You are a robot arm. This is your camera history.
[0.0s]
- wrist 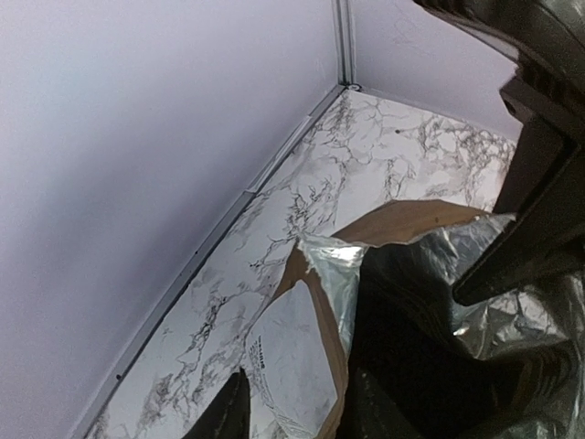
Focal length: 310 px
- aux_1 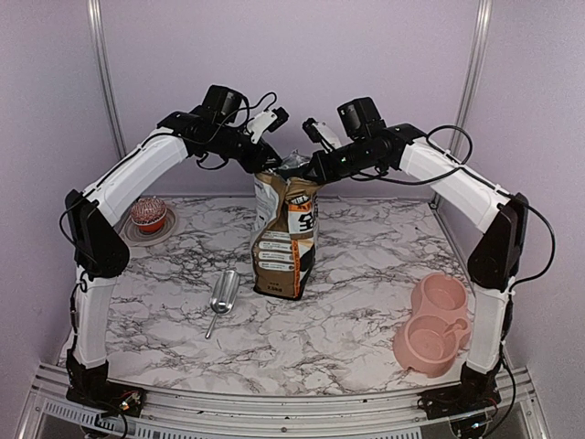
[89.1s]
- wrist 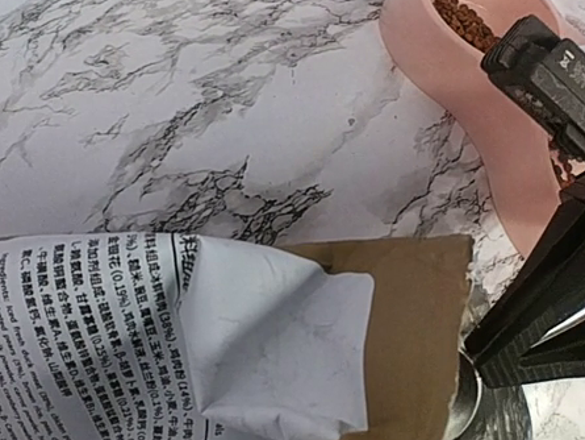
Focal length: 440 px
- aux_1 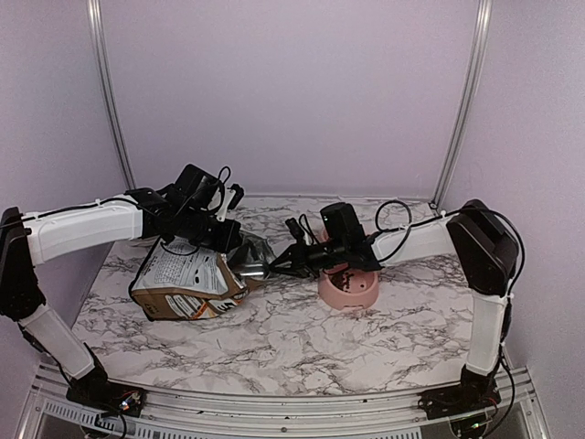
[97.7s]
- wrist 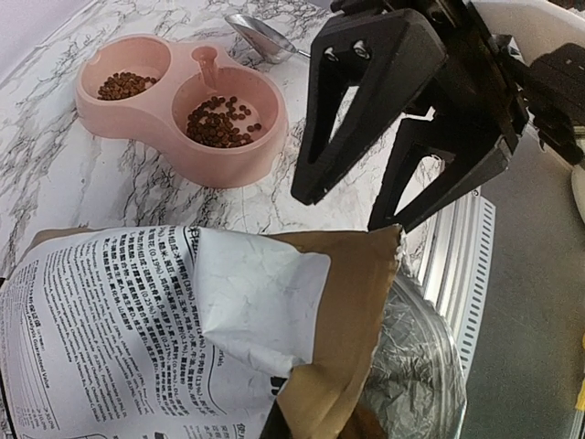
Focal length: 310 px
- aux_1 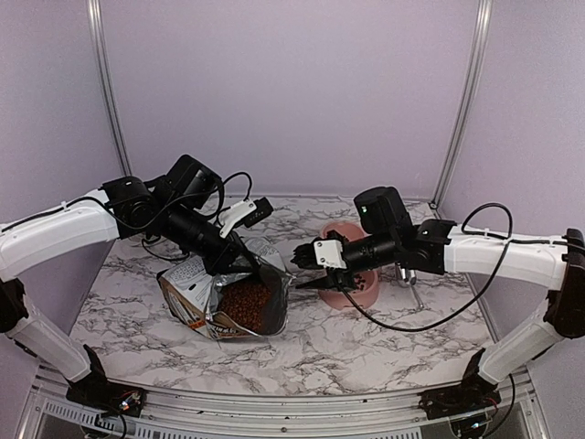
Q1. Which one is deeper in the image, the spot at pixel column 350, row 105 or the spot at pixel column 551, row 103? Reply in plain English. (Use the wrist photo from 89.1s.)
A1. Looks like the spot at pixel column 350, row 105.

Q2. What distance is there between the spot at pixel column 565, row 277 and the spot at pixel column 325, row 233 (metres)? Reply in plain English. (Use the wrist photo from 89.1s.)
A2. Just about 0.160 m.

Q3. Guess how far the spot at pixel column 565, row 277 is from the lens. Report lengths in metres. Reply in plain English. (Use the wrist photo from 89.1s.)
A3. 0.139 m.

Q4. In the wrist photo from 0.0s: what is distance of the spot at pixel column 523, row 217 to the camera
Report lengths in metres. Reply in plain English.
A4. It's roughly 0.089 m from the lens.

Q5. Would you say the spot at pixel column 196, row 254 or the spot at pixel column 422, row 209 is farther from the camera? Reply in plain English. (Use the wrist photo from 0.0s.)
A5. The more distant is the spot at pixel column 196, row 254.

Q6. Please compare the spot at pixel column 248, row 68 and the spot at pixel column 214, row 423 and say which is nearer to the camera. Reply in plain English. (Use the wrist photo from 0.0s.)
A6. That would be the spot at pixel column 214, row 423.

